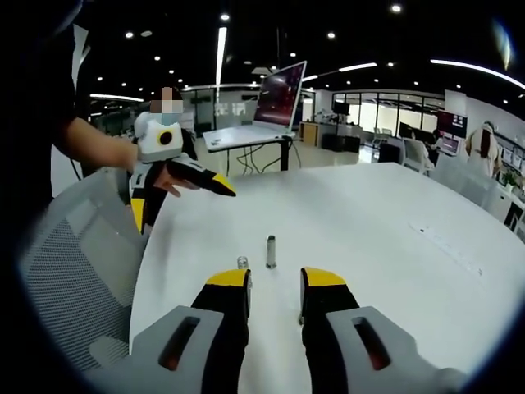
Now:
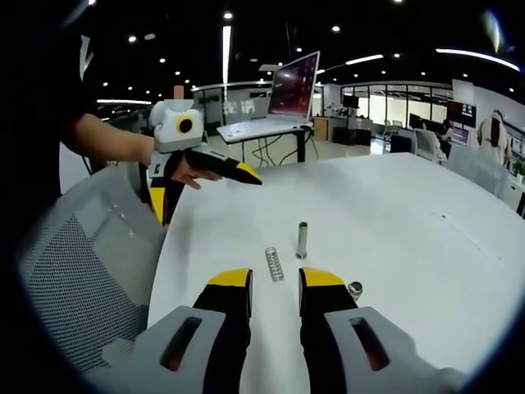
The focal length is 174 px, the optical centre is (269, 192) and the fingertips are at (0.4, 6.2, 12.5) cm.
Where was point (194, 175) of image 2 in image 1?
[175, 183]
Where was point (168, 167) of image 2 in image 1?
[149, 177]
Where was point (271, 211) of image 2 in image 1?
[248, 220]
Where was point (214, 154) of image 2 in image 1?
[193, 165]
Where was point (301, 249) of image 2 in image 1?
[270, 259]
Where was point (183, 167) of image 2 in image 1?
[164, 176]
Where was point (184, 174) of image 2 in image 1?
[166, 182]
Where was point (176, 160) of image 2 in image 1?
[158, 169]
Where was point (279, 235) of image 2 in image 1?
[252, 245]
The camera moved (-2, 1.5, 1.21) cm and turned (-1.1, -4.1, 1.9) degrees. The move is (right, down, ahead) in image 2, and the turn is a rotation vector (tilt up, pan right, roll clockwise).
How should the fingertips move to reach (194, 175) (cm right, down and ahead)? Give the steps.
Match in image 1: (175, 183)
Lens distortion: too large to triangulate
Depth ≈ 28.5 cm
Right of the camera ≈ -13.2 cm
Down from the camera ≈ -3.1 cm
From the fingertips = (right, down, depth) − fingertips = (-13.2, -3.1, 28.5) − (0.4, 6.2, 12.5) = (-13.6, -9.3, 16.0) cm
Would the fingertips close on that exact spot? no
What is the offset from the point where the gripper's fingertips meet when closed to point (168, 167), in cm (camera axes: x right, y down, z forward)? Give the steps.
Match in image 1: (149, 177)
Lens distortion: too large to triangulate
Depth ≈ 21.3 cm
Right of the camera ≈ -14.2 cm
Down from the camera ≈ -3.5 cm
From the fingertips = (right, down, depth) − fingertips = (-14.2, -3.5, 21.3) − (0.4, 6.2, 12.5) = (-14.6, -9.7, 8.8) cm
Would the fingertips close on that exact spot? no
